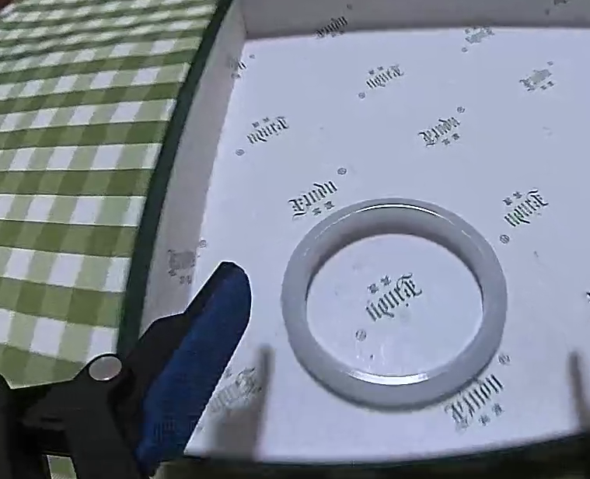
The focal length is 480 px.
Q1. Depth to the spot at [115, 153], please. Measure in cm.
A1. 20.9 cm from the camera.

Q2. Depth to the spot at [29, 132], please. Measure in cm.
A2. 23.0 cm from the camera.

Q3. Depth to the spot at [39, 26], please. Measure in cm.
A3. 32.5 cm from the camera.

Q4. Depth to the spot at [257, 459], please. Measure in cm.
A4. 13.1 cm from the camera.

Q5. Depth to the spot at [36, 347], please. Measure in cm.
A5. 16.3 cm from the camera.

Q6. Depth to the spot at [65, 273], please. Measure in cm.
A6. 17.8 cm from the camera.

